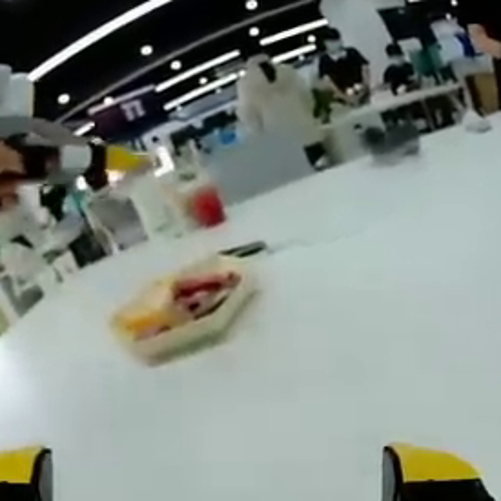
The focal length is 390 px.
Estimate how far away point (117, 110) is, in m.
2.829
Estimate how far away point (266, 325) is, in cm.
40.7
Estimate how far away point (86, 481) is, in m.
0.278
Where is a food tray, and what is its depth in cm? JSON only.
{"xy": [204, 330], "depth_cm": 41.3}
